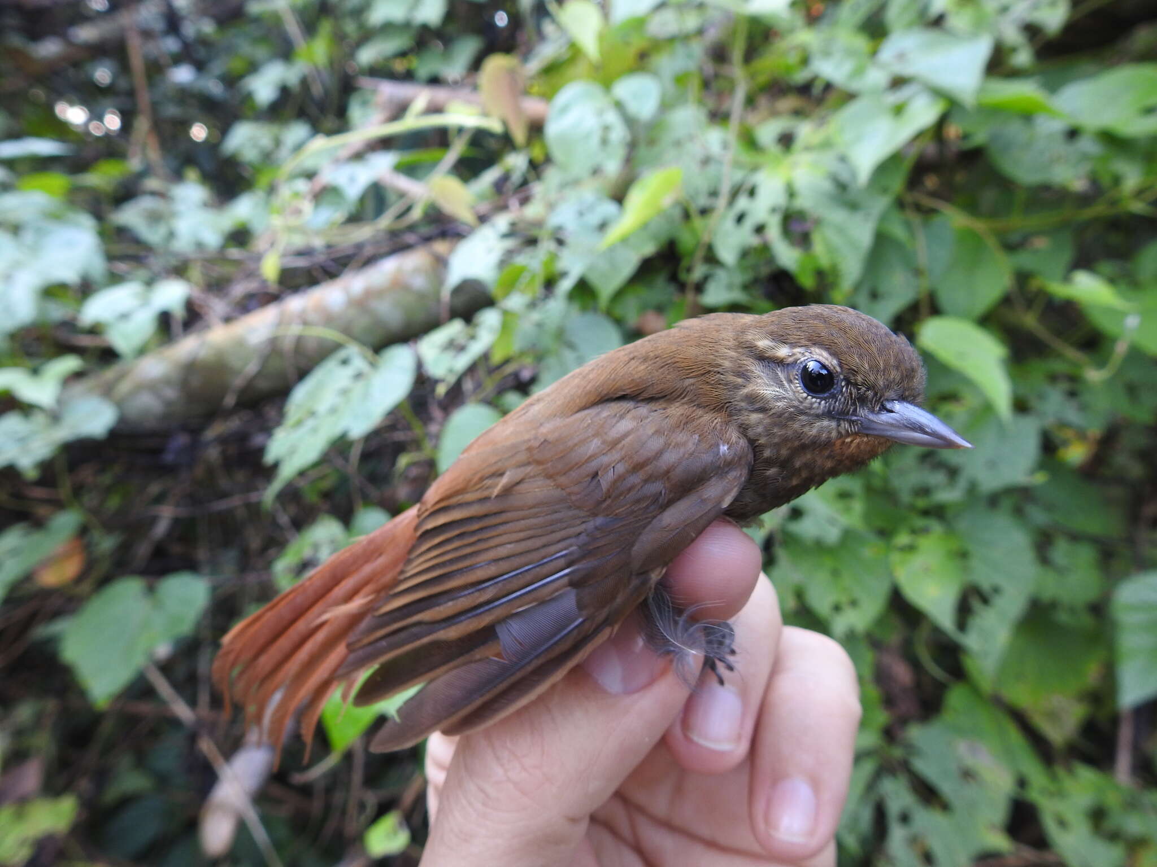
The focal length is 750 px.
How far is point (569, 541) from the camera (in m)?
0.12
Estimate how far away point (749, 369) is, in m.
0.14
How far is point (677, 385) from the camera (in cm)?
13.7
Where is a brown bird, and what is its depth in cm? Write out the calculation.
Position in the image: (577, 519)
Endpoints: (248, 710), (901, 340)
Apparent size = √((901 − 248)² + (710 − 340)²) = 751 px
Actual size ≈ 13.3 cm
Distance from the camera = focal length × actual size / apparent size = 750 × 13.3 / 751 = 13.3 cm
